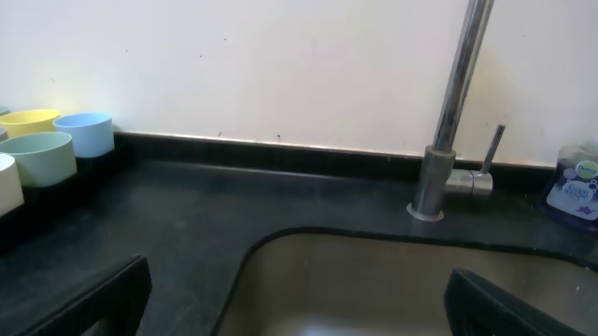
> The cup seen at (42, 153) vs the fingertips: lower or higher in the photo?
Higher.
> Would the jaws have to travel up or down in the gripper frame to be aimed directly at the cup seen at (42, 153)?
down
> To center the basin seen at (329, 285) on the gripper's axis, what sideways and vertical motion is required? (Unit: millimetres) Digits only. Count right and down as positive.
[+32, +196]
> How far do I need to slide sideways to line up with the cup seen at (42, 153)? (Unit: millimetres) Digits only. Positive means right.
-304
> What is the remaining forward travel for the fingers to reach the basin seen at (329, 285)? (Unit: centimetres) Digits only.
16.9
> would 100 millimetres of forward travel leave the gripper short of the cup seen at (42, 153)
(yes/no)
Yes.
